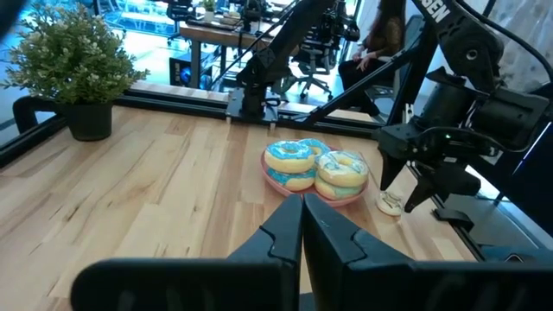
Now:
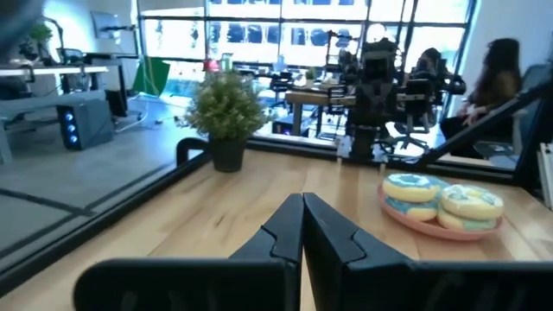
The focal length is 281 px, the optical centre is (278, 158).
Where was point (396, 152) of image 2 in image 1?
[287, 108]
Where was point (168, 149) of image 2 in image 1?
hidden
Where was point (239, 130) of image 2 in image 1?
[96, 92]
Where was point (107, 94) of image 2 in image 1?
out of view
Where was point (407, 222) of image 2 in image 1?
[286, 193]
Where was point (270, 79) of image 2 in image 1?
[166, 4]
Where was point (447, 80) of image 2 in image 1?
[344, 25]
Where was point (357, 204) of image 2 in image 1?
[241, 173]
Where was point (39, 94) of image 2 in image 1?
out of view
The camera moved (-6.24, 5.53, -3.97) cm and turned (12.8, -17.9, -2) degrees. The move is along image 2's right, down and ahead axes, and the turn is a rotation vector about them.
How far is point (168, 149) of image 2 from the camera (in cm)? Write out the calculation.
In image 1: hidden, so can't triangulate
Estimated depth: about 350.2 cm
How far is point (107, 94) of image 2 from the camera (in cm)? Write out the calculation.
In image 1: out of view, so can't triangulate
Estimated depth: about 398.8 cm
